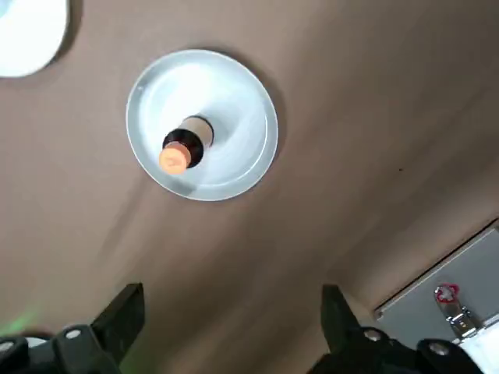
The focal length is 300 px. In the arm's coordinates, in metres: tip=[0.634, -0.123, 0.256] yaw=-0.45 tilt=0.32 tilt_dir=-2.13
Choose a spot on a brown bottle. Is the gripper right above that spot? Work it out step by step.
Brown bottle: pixel (182, 147)
Where the gripper would land: (254, 146)
Error right in the picture ≈ -0.067 m
Error up in the picture ≈ 0.026 m
Picture right, in the arm's axes = (cos(yaw), sin(yaw)) = (cos(-0.45), sin(-0.45)) = (0.900, -0.435)
Picture up, in the arm's axes = (-sin(yaw), cos(yaw)) = (0.435, 0.900)
Move = error right × picture right + error up × picture up = -0.067 × (0.900, -0.435) + 0.026 × (0.435, 0.900) = (-0.049, 0.053) m
Target = tip + move = (0.634, -0.123) + (-0.049, 0.053) = (0.585, -0.070) m
Distance to move = √((-0.049)² + 0.053²) = 0.072 m
Lined up (within 0.02 m)? 0.072 ≥ 0.02, so no
